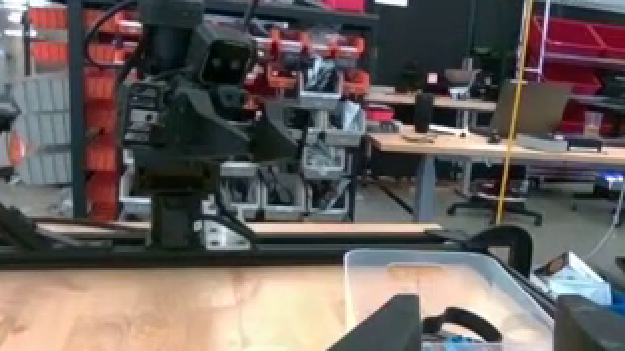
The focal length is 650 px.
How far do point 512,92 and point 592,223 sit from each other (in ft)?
6.094

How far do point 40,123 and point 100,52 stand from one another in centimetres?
39.7

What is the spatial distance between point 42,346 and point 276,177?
1932 millimetres

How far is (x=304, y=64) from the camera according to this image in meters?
2.274

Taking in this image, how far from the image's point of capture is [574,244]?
3.364 m

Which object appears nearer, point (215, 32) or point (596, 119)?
point (215, 32)

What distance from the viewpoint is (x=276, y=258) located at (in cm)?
75.8

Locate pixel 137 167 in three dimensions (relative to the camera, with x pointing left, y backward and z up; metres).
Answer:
(0.182, -0.724, 0.007)

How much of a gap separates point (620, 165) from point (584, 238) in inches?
44.08

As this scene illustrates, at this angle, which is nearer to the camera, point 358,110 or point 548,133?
point 358,110

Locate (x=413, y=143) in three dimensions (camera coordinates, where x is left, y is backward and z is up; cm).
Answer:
(-39.5, -244.9, 12.2)

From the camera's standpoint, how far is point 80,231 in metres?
0.839

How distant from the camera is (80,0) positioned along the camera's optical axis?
2517 mm

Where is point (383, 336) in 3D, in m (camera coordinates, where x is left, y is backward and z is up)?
(-0.010, -0.085, -0.022)

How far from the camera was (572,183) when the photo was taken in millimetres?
4615

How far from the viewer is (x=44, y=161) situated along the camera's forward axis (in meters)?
2.810

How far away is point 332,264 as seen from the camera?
771 millimetres

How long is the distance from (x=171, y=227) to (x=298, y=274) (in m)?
0.152

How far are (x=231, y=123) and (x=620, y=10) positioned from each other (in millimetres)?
5235

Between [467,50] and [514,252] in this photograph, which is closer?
[514,252]

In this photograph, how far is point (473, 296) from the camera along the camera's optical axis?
67.6 cm

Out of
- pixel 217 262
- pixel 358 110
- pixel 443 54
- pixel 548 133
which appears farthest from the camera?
pixel 443 54

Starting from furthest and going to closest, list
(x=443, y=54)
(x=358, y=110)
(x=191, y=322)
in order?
(x=443, y=54) → (x=358, y=110) → (x=191, y=322)
